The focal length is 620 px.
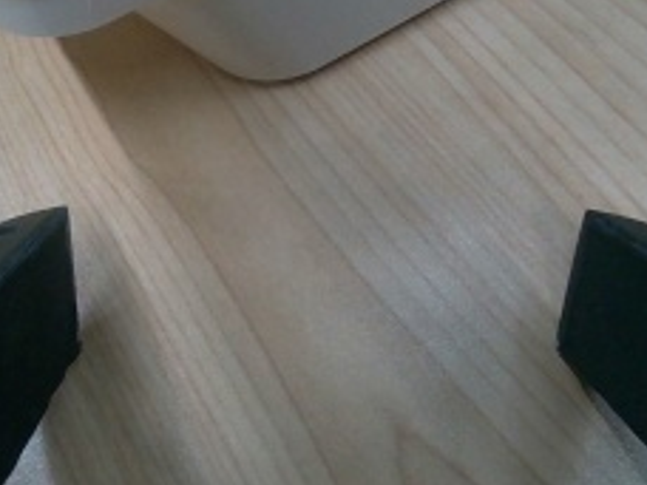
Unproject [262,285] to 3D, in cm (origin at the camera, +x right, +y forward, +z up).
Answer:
(-1.1, 10.5, -0.7)

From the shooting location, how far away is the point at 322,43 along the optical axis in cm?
11.6

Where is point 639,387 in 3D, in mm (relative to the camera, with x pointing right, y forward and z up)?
(38, 79, -17)

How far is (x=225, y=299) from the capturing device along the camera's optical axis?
0.10 metres

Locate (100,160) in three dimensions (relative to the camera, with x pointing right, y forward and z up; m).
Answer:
(-0.042, 0.113, 0.016)

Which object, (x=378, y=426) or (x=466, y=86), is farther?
(x=466, y=86)

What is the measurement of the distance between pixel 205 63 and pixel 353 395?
0.07m

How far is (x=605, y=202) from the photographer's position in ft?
0.39

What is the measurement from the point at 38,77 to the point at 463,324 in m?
0.10

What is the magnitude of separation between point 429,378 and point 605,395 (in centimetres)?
2.5

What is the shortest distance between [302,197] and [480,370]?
1.66 inches

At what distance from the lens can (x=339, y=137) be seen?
12.0 cm

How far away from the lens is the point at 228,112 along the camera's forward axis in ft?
0.40

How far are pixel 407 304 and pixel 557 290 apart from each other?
0.085 ft

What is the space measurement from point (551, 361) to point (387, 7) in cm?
7.1

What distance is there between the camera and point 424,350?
0.10 meters

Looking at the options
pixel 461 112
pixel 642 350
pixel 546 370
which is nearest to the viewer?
pixel 642 350

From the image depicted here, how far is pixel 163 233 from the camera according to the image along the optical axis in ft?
0.35

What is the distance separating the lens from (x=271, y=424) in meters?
0.10

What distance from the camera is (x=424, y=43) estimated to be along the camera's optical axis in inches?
5.19

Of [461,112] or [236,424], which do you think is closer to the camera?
[236,424]

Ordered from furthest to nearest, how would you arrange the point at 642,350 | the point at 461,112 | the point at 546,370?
the point at 461,112
the point at 546,370
the point at 642,350

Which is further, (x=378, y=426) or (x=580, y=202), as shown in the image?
(x=580, y=202)
